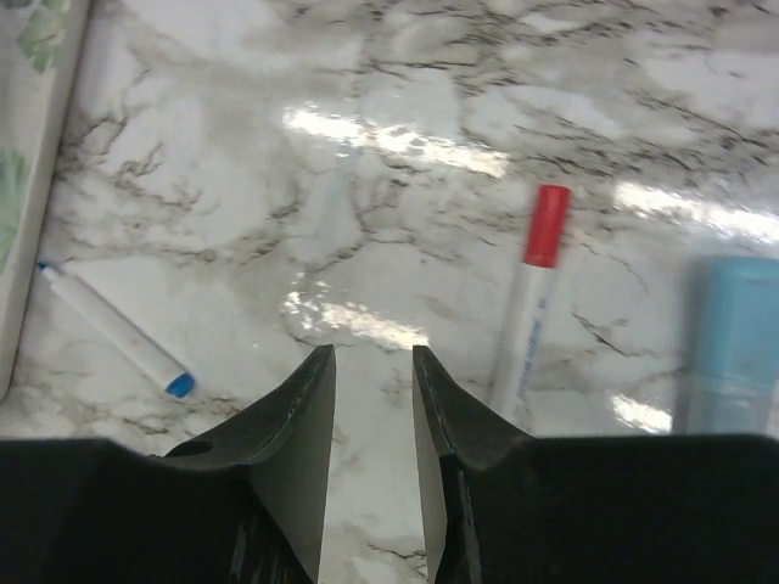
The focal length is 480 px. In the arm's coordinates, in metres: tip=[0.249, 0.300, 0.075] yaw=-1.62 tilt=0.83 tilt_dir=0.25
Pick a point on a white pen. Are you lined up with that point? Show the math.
White pen: at (85, 301)
Spot straight below the gripper: (420, 328)
Gap right in the image ≈ -0.186 m
Gap up in the image ≈ 0.008 m
Image right, in the arm's axes = (cos(yaw), sin(yaw)) = (cos(-1.62), sin(-1.62)) = (-0.049, -0.999)
Image up, in the arm's axes = (-sin(yaw), cos(yaw)) = (0.999, -0.049)
Move = gap right × image right + gap up × image up = -0.186 × (-0.049, -0.999) + 0.008 × (0.999, -0.049) = (0.017, 0.185) m
Goal = tip + move = (0.249, 0.300) + (0.017, 0.185) = (0.266, 0.485) m
Length of the move = √(0.017² + 0.185²) = 0.186 m
Lined up (within 0.02 m)? 0.186 ≥ 0.02, so no
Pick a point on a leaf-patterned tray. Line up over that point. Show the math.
Leaf-patterned tray: at (41, 31)
Spot straight below the gripper: (420, 328)
Gap right in the image ≈ -0.188 m
Gap up in the image ≈ 0.143 m
Image right, in the arm's axes = (cos(yaw), sin(yaw)) = (cos(-1.62), sin(-1.62)) = (-0.049, -0.999)
Image up, in the arm's axes = (-sin(yaw), cos(yaw)) = (0.999, -0.049)
Move = gap right × image right + gap up × image up = -0.188 × (-0.049, -0.999) + 0.143 × (0.999, -0.049) = (0.152, 0.181) m
Goal = tip + move = (0.249, 0.300) + (0.152, 0.181) = (0.401, 0.481) m
Length of the move = √(0.152² + 0.181²) = 0.236 m
Lined up to begin with (within 0.02 m)? 0.236 ≥ 0.02, so no
